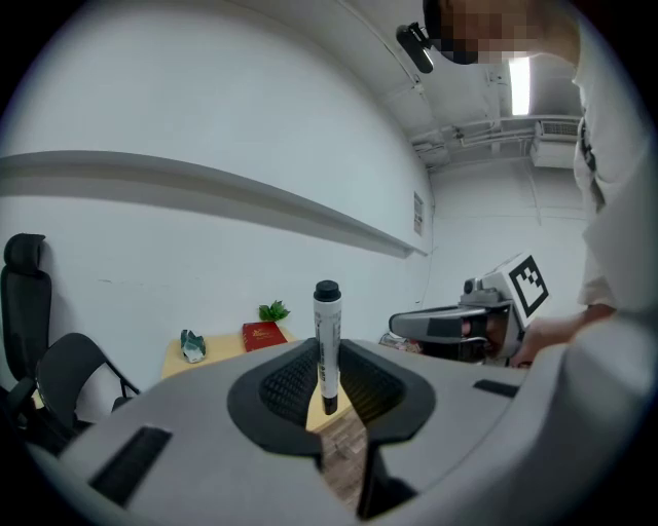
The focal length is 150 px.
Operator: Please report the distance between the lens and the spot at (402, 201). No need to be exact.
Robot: about 1.63 m
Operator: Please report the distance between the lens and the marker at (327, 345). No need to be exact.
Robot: about 0.10 m
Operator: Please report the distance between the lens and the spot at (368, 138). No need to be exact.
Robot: about 1.18 m
